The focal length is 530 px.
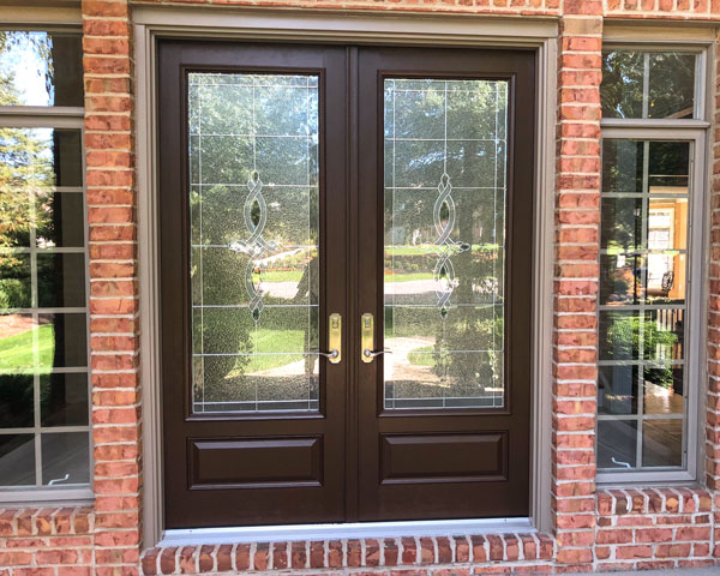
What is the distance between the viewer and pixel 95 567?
2.53 m

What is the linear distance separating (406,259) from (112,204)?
4.75 feet

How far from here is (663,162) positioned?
2.76 m

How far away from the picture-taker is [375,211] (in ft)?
8.98

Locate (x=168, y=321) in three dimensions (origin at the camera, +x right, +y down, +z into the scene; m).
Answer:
(-0.97, 0.17, 2.69)

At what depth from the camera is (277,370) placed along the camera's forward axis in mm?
2779

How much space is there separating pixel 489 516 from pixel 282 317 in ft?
5.02

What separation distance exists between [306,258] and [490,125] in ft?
3.87

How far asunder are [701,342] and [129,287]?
2909 mm

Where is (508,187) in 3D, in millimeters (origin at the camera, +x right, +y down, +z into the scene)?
(772, -522, 2771)

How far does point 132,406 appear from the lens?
251 centimetres

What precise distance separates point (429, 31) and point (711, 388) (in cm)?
231

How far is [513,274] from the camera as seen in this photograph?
9.16 feet

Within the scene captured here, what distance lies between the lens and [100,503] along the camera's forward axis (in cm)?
252

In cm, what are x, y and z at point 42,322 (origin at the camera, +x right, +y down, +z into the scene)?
(-156, 17, 262)

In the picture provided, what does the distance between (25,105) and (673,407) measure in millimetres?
3636

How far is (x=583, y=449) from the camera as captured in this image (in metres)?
2.65

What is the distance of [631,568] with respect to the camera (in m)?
2.70
